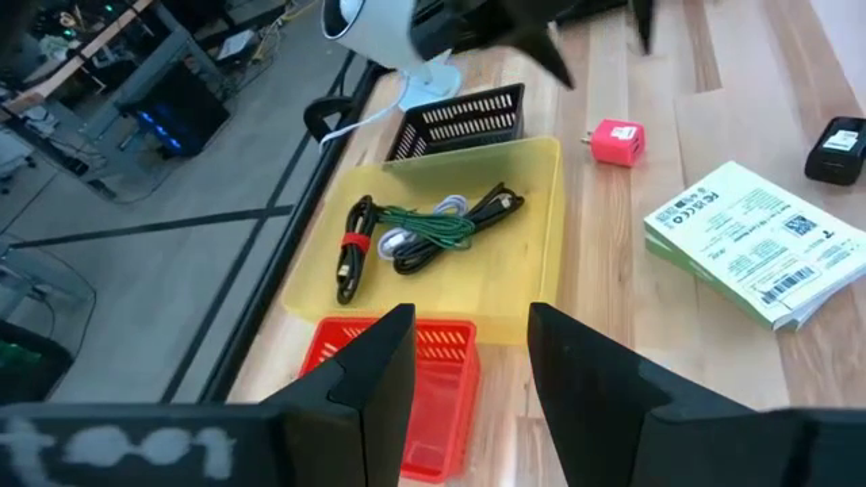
The black plug at [834, 163] lands on which side, right or left, if the image is flipped side-to-side?
a: right b: left
Answer: b
To keep clear of the black plug at [834, 163], should the operator jog the gripper to the right or left, as seen in the camera image?
a: right b: left
Answer: b
